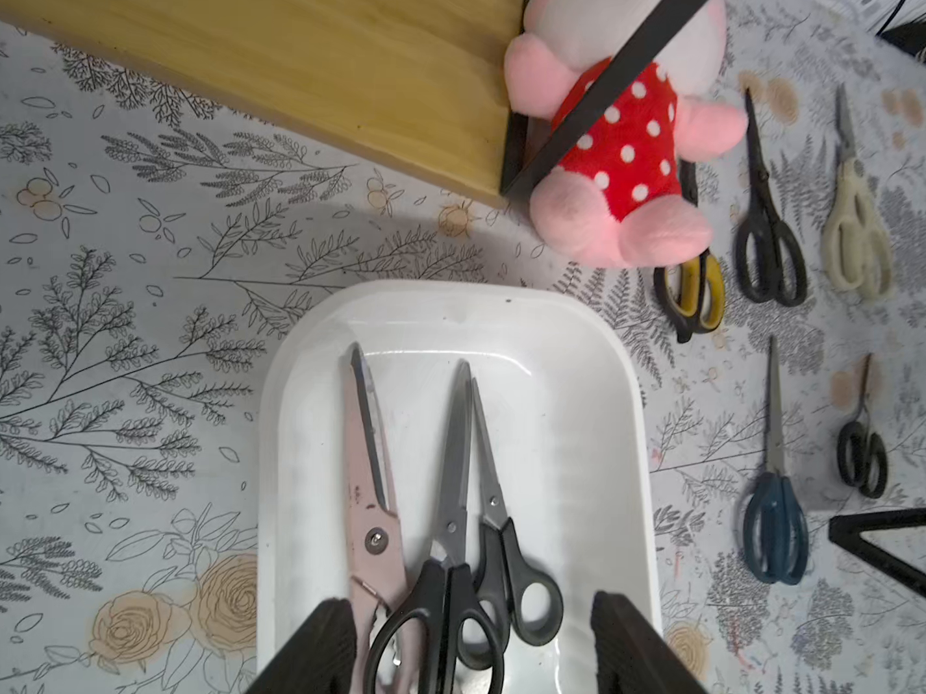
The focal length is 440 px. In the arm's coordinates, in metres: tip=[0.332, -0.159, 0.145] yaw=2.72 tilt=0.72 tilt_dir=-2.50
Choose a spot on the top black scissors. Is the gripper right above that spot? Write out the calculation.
Top black scissors: at (455, 499)
Spot straight below the gripper: (365, 516)
Error right in the picture ≈ 0.046 m
Error up in the picture ≈ 0.004 m
Picture right, in the arm's axes = (cos(yaw), sin(yaw)) = (cos(2.72), sin(2.72)) = (-0.912, 0.409)
Picture up, in the arm's axes = (-sin(yaw), cos(yaw)) = (-0.409, -0.912)
Move = error right × picture right + error up × picture up = 0.046 × (-0.912, 0.409) + 0.004 × (-0.409, -0.912) = (-0.044, 0.015) m
New position = tip + move = (0.332, -0.159) + (-0.044, 0.015) = (0.288, -0.144) m
Length of the move = √((-0.044)² + 0.015²) = 0.046 m
Lined up (within 0.02 m)? 0.046 ≥ 0.02, so no
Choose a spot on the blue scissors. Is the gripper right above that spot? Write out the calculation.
Blue scissors: at (775, 533)
Spot straight below the gripper: (365, 516)
Error right in the picture ≈ 0.296 m
Error up in the picture ≈ -0.033 m
Picture right, in the arm's axes = (cos(yaw), sin(yaw)) = (cos(2.72), sin(2.72)) = (-0.912, 0.409)
Picture up, in the arm's axes = (-sin(yaw), cos(yaw)) = (-0.409, -0.912)
Move = error right × picture right + error up × picture up = 0.296 × (-0.912, 0.409) + (-0.033) × (-0.409, -0.912) = (-0.256, 0.151) m
New position = tip + move = (0.332, -0.159) + (-0.256, 0.151) = (0.076, -0.008) m
Length of the move = √((-0.256)² + 0.151²) = 0.297 m
Lined up (within 0.02 m)? 0.297 ≥ 0.02, so no
